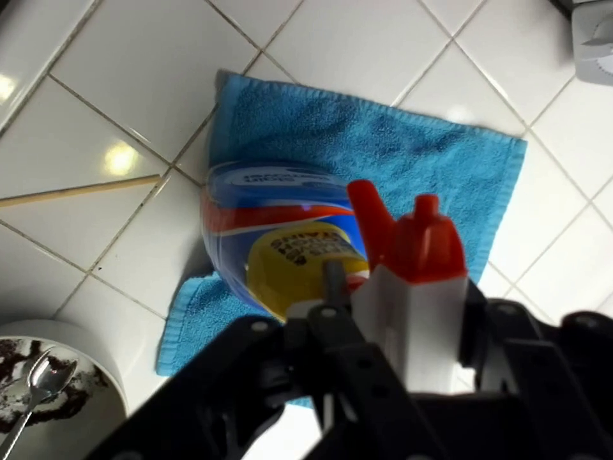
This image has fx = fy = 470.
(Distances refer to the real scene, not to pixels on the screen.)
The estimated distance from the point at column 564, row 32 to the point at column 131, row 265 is 41cm.
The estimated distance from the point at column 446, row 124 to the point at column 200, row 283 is 25cm.
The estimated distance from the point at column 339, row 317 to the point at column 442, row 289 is 3cm.
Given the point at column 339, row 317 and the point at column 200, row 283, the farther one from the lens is the point at column 200, row 283.
